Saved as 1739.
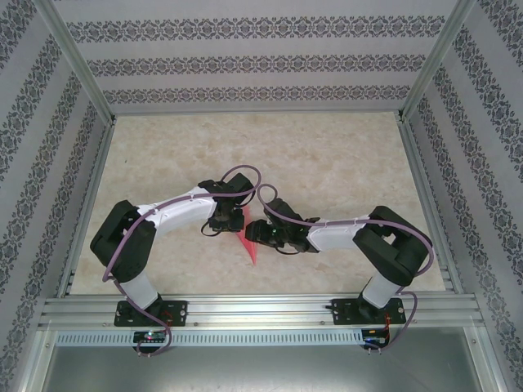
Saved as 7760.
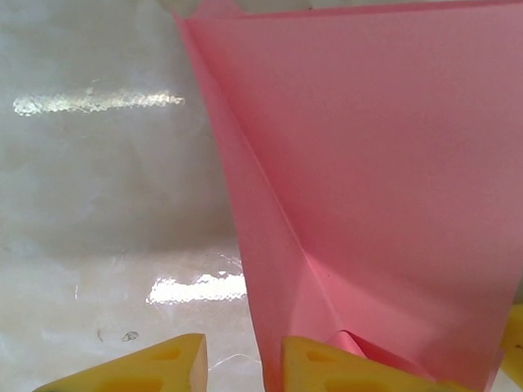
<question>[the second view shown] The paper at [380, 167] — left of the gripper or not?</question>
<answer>no</answer>
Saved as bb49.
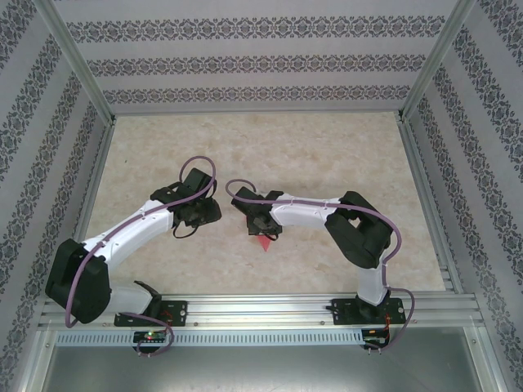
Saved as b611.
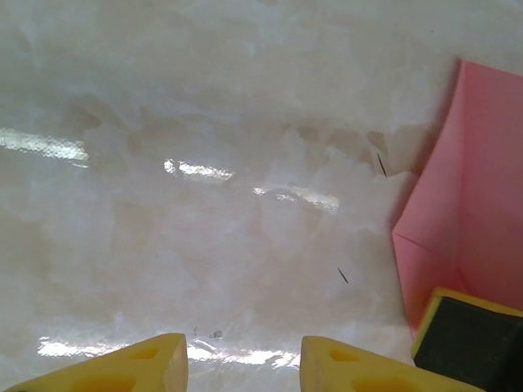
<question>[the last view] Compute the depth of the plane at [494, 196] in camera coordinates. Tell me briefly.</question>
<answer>201 millimeters.</answer>
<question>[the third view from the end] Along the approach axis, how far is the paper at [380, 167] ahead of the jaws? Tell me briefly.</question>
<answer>Close to 40 millimeters.</answer>
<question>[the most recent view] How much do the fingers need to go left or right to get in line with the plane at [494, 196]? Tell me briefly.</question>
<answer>About 128 millimeters to the right.</answer>
